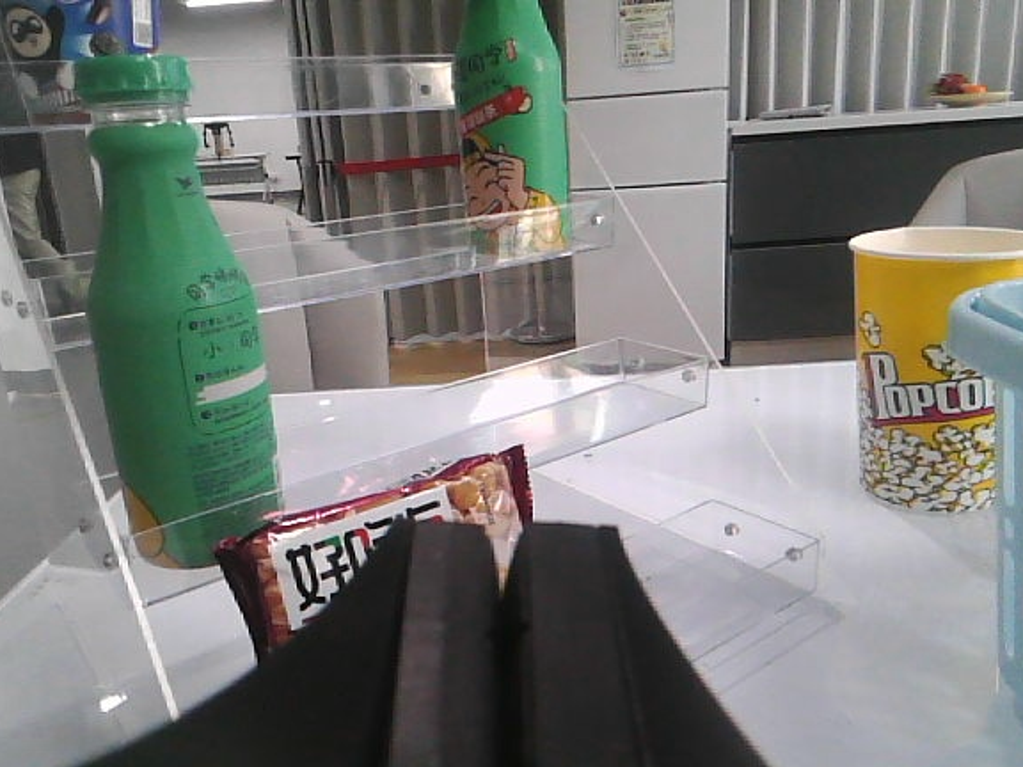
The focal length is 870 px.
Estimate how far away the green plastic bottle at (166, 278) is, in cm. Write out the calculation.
Actual span ≈ 19.9 cm
Endpoints: (131, 55), (212, 563)
Apparent span = √((212 − 131)² + (563 − 55)²) = 514 px
Distance from the camera = focal length × actual span / apparent span = 870 × 19.9 / 514 = 33.7 cm
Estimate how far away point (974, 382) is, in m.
0.549
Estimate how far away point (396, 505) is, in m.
0.365
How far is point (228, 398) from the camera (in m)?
0.357
